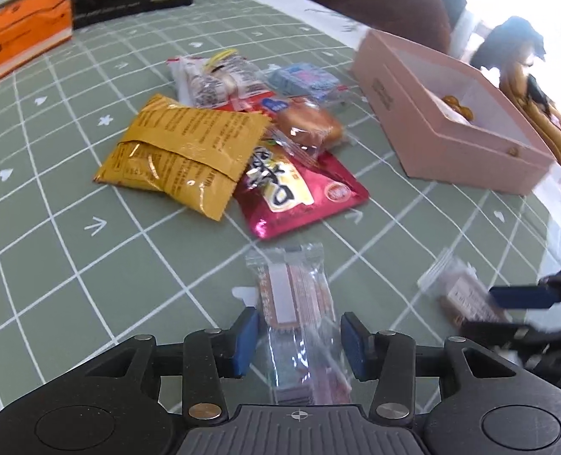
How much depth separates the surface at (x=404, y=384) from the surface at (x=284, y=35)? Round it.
about 0.34 m
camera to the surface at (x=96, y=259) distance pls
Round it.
about 0.17 m
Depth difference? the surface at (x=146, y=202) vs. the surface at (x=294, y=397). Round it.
about 0.08 m
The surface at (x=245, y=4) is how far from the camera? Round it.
about 0.48 m
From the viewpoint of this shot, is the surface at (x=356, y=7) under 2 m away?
yes
